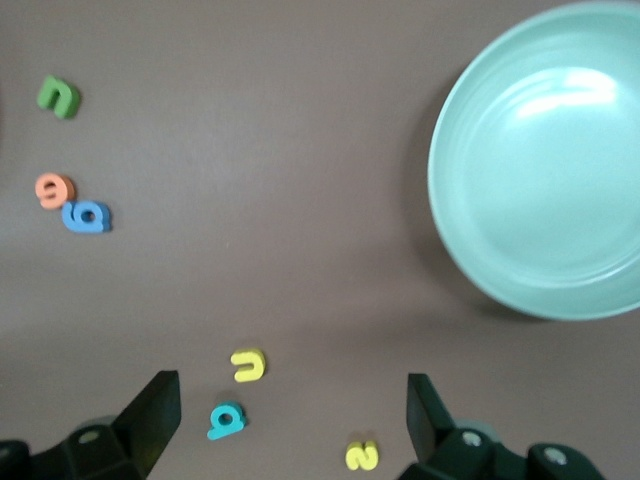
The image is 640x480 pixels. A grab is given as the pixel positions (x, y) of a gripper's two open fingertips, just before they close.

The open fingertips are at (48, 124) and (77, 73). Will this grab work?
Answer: Yes

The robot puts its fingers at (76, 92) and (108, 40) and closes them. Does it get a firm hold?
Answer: No

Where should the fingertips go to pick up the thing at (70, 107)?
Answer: [[35, 84], [89, 113]]

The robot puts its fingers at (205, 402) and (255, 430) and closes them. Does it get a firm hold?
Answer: Yes

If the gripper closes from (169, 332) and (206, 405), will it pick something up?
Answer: No

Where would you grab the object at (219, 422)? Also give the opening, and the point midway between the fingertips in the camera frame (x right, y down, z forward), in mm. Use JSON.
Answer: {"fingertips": [[208, 380], [243, 450]], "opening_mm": 65, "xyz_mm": [-77, 140, 310]}

